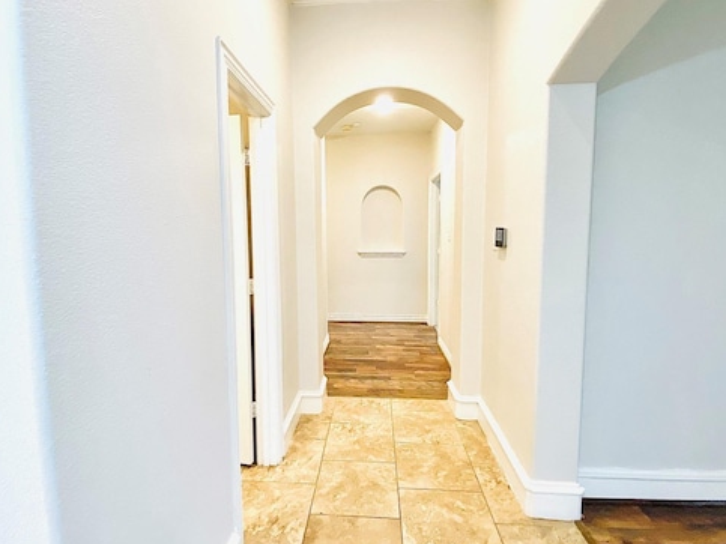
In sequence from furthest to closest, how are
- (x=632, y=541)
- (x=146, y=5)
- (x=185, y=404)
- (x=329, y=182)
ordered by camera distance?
(x=329, y=182) → (x=632, y=541) → (x=185, y=404) → (x=146, y=5)

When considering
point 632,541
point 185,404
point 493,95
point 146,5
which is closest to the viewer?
point 146,5

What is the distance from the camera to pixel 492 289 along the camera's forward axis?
249 cm

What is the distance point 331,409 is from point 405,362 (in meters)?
1.31

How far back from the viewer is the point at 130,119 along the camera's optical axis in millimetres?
847

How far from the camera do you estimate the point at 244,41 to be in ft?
5.34

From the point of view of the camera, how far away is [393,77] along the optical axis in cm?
251

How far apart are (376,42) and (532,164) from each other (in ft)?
4.53

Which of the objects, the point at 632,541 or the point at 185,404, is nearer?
the point at 185,404

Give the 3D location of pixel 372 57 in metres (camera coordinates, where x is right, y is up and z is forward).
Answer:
(0.05, 1.40, 2.50)

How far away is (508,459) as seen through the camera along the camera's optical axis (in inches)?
83.8

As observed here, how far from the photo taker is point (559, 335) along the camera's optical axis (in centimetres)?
179

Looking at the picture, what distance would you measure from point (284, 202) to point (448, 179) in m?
2.19

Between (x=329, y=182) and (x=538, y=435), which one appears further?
(x=329, y=182)

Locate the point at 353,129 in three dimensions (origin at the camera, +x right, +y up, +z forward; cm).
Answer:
(-13, 190, 513)

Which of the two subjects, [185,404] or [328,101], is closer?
[185,404]

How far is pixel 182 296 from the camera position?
1.11 metres

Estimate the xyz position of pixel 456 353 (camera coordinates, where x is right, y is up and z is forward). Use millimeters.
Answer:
(674, -593, 2916)

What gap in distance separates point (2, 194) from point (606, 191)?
2.16 m

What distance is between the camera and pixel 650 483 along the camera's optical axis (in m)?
2.05

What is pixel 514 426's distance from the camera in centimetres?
211

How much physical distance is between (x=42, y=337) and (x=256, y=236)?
1.49 m

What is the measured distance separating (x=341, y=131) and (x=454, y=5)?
2.77 metres
